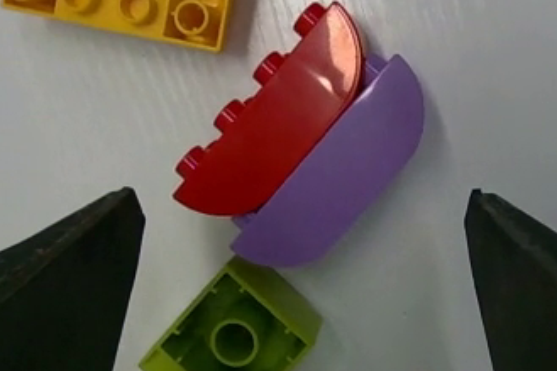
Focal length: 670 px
Query: Suppose someone exchanges the positions of the purple curved brick at (x=342, y=177) and the lime brick at (x=232, y=344); where would the lime brick at (x=232, y=344) sit relative to the purple curved brick at (x=342, y=177) in the photo, left or right?
Result: Right.
Query: If the lime brick at (x=232, y=344) were turned to face the purple curved brick at (x=342, y=177), would it be facing to the left or right in the photo?
Result: Right.
